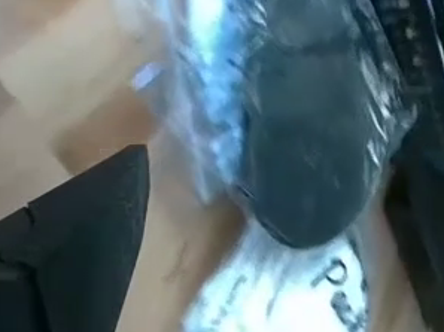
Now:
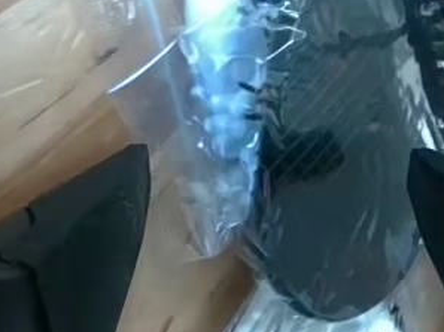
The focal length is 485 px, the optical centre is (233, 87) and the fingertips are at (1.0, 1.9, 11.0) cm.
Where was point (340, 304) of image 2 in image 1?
[310, 236]
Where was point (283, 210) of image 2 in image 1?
[265, 167]
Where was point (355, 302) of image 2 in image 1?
[321, 235]
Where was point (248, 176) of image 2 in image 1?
[235, 144]
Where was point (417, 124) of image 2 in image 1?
[365, 103]
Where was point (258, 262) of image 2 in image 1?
[247, 204]
